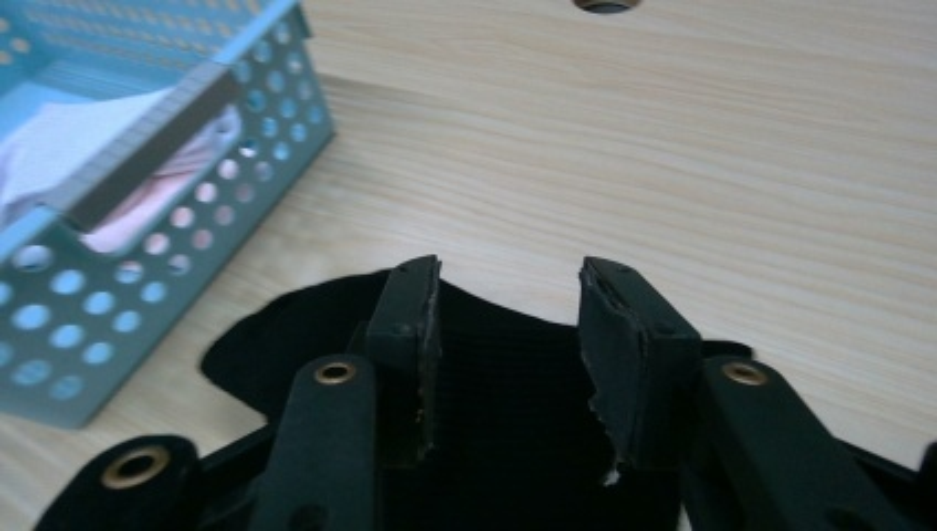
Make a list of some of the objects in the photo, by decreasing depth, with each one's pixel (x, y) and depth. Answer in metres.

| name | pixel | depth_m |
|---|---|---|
| white cloth | [38, 158] | 0.256 |
| blue plastic basket | [76, 321] | 0.176 |

